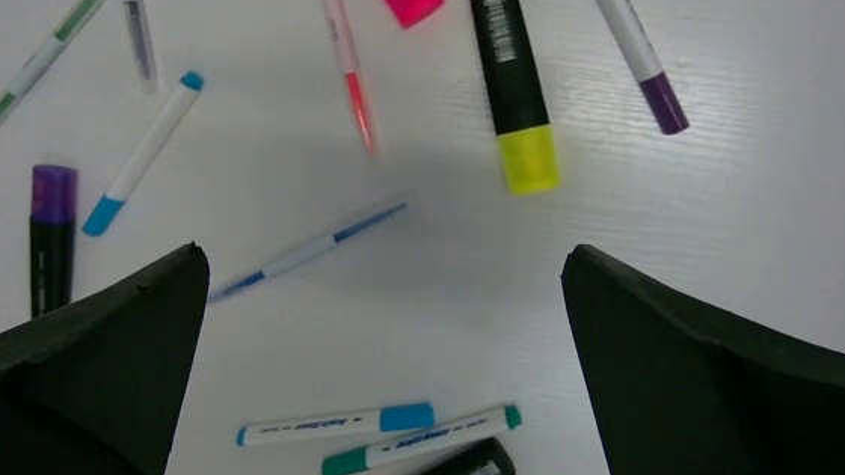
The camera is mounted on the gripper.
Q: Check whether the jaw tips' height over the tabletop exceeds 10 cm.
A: Yes
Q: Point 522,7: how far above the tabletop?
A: 0 cm
